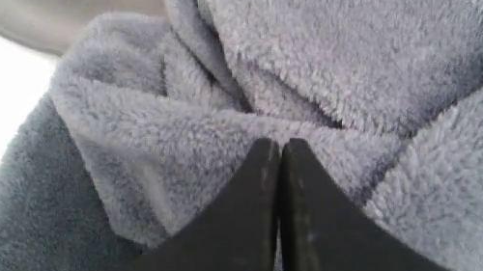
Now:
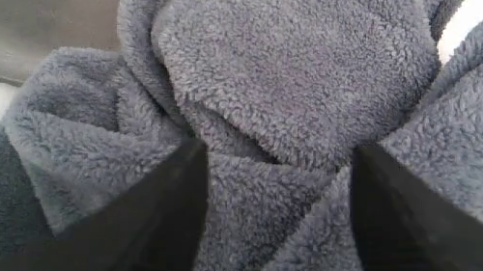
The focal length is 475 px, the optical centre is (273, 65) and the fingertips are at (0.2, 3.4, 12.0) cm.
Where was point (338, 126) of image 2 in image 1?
[410, 85]
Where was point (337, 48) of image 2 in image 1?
out of view
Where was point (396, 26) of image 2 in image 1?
out of view
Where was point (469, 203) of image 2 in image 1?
out of view
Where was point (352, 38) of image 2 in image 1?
out of view
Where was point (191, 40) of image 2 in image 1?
out of view
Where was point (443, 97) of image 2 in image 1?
out of view
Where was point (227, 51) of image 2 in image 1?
[281, 3]
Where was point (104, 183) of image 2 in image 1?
[156, 152]
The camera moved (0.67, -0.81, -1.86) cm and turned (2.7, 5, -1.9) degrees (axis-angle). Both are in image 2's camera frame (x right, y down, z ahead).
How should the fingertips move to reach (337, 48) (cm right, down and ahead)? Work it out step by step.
Match in image 1: out of view, so can't triangulate
Depth ≈ 18.1 cm
Right of the camera = (x - centre x) · depth / focal length = (337 - 273) · 18.1 / 475 = 2.4 cm
Down from the camera = (y - centre y) · depth / focal length = (48 - 65) · 18.1 / 475 = -0.6 cm
From the fingertips = (right, down, depth) - fingertips = (2.4, -0.6, 18.1) - (0.2, 3.4, 12.0) = (2.2, -4.0, 6.1) cm
Between the fingers? no
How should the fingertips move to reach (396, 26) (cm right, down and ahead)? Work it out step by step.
Match in image 1: out of view, so can't triangulate
Depth ≈ 17.9 cm
Right of the camera = (x - centre x) · depth / focal length = (396 - 273) · 17.9 / 475 = 4.6 cm
Down from the camera = (y - centre y) · depth / focal length = (26 - 65) · 17.9 / 475 = -1.5 cm
From the fingertips = (right, down, depth) - fingertips = (4.6, -1.5, 17.9) - (0.2, 3.4, 12.0) = (4.4, -4.9, 5.9) cm
Between the fingers? no
